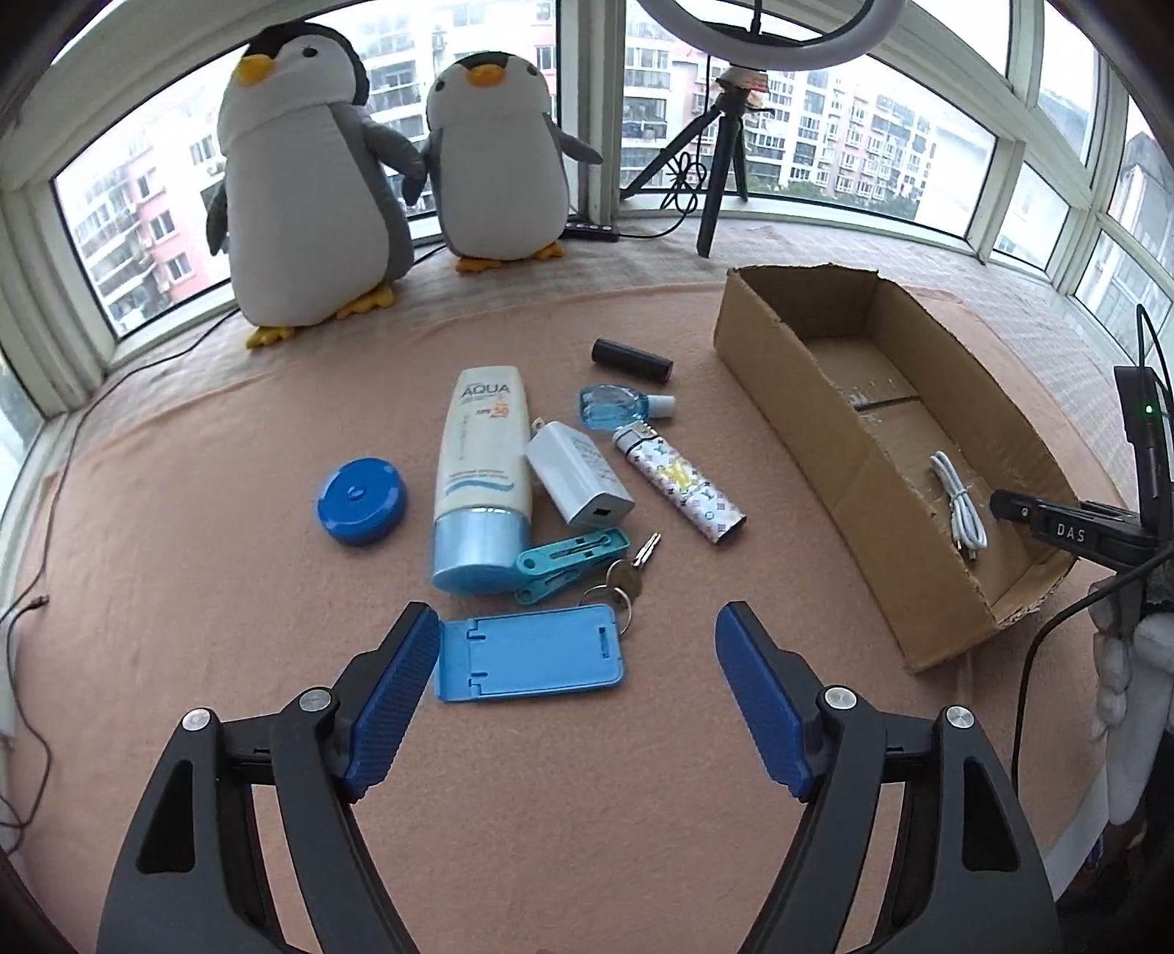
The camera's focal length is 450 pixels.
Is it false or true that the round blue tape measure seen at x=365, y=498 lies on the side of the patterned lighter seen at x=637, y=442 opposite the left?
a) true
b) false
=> b
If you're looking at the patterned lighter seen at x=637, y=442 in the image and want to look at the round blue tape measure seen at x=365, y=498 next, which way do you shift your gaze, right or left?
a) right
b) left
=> b
